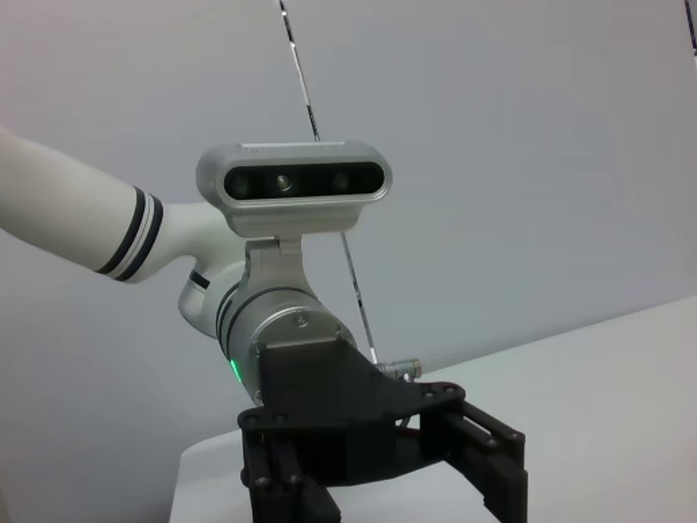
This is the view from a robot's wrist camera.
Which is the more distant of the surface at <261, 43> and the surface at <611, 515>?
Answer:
The surface at <261, 43> is deeper.
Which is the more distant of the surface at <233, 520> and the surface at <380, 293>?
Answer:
The surface at <380, 293> is deeper.
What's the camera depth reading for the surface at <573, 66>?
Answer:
It's 33.1 in away.
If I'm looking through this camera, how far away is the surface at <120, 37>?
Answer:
It's 30.8 in away.
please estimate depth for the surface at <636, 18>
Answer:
Depth: 33.1 in.
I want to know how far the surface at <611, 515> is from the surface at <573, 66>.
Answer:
Approximately 20.0 in.
